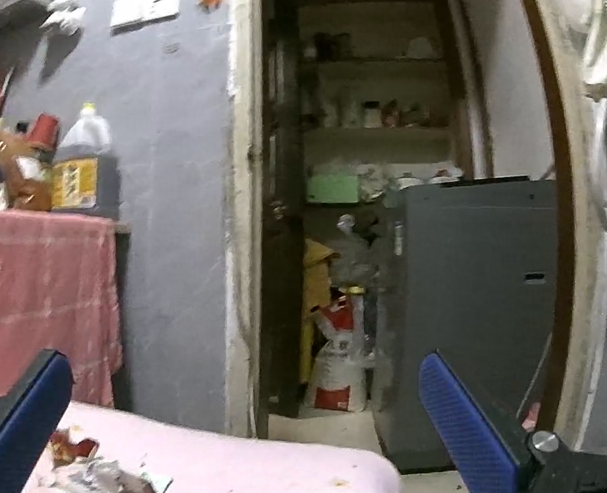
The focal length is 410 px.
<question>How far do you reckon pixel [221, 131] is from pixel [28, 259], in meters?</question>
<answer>~0.430 m</answer>
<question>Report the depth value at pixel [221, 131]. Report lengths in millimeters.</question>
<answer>~745 mm</answer>
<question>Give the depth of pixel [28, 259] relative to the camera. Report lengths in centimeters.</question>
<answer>~46.6 cm</answer>
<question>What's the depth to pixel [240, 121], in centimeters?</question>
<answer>~74.8 cm</answer>
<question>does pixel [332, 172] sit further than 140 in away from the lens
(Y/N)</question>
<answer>N</answer>
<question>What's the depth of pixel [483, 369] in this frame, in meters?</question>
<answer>~1.038 m</answer>
